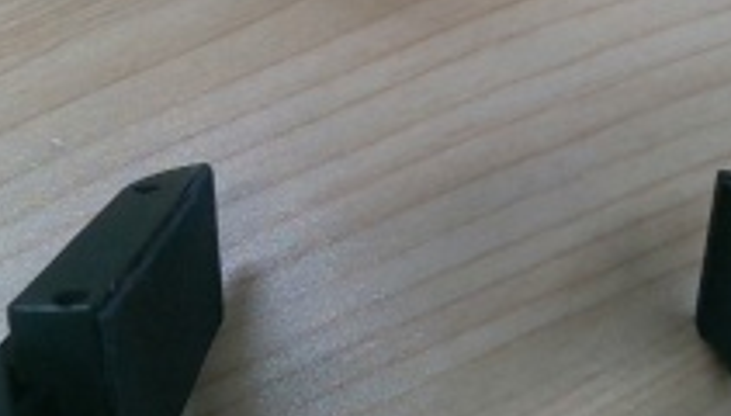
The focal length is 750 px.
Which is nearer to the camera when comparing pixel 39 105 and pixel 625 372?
pixel 625 372

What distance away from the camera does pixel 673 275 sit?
0.365 feet

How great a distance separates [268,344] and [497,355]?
0.033m

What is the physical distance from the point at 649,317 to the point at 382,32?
0.064 m

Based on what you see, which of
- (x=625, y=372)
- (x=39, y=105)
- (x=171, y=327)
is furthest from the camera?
(x=39, y=105)

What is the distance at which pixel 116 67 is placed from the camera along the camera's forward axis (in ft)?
0.422

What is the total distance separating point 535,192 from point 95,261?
0.069m

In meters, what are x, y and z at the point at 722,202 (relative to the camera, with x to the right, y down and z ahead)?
(0.041, -0.001, 0.085)

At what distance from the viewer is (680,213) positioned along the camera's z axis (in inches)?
4.54

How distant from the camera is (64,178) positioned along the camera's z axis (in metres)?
0.120

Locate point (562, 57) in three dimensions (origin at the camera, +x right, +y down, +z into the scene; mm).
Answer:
(34, -26, 128)

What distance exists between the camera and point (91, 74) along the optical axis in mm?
128

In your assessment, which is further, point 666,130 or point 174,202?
point 666,130

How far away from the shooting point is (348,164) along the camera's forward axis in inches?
4.74

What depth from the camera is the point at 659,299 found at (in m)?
0.110

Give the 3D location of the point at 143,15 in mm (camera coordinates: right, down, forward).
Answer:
(-39, -34, 134)

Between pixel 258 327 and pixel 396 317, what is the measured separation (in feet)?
0.066

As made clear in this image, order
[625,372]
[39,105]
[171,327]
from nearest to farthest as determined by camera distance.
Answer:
[171,327]
[625,372]
[39,105]

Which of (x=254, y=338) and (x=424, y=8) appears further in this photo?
(x=424, y=8)

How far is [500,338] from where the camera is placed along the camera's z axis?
0.355ft

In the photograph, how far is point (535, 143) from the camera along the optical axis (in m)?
0.121

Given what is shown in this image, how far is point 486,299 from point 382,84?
0.041m

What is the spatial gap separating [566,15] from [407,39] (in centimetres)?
2.9
